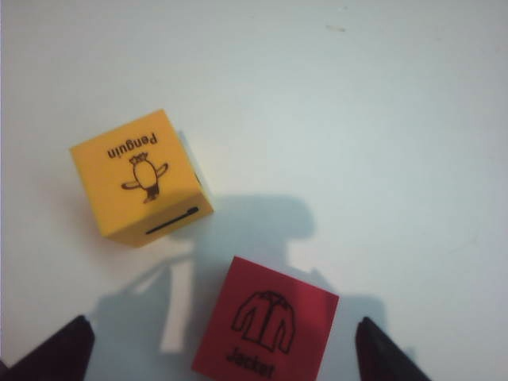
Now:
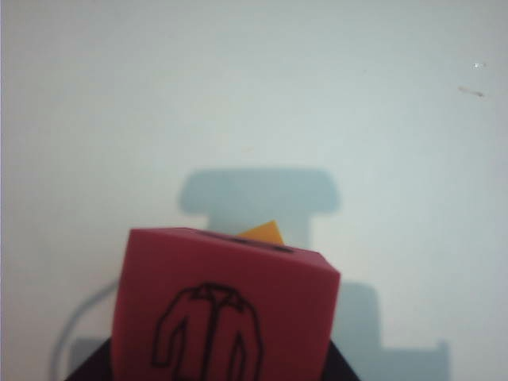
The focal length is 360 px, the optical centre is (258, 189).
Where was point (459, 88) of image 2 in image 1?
[327, 26]
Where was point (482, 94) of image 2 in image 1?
[345, 30]
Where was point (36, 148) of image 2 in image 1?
out of view
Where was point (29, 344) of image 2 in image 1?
out of view
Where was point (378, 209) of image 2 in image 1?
[265, 121]
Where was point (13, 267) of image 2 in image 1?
out of view
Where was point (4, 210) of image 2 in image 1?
out of view
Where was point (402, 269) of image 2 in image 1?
[284, 164]
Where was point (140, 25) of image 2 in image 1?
out of view
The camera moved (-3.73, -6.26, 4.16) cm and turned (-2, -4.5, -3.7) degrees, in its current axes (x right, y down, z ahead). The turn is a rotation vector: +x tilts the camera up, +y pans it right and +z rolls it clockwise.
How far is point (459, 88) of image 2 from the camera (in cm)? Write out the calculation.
Match in image 1: (327, 26)
Lens distortion: small
With the camera's turn undone = (327, 26) rotated by (2, 4.5, 3.7) degrees = (370, 13)
Disparity in x = 370 - 459 = -89 px
Pixels from centre = 370 - 258 = 112 px
Depth = (focal length * move right - pixels from centre * move ahead) / disparity = (360 * (-3.73) - 112 * 4.16) / (-89) = (-1342.8 - 465.92) / (-89) = -1808.72 / (-89) = 20.3 cm
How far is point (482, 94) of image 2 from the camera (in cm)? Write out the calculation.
Match in image 1: (345, 30)
Lens distortion: small
With the camera's turn undone = (345, 30) rotated by (2, 4.5, 3.7) degrees = (388, 18)
Disparity in x = 388 - 482 = -94 px
Pixels from centre = 388 - 258 = 130 px
Depth = (focal length * move right - pixels from centre * move ahead) / disparity = (360 * (-3.73) - 130 * 4.16) / (-94) = (-1342.8 - 540.8) / (-94) = -1883.6 / (-94) = 20.0 cm
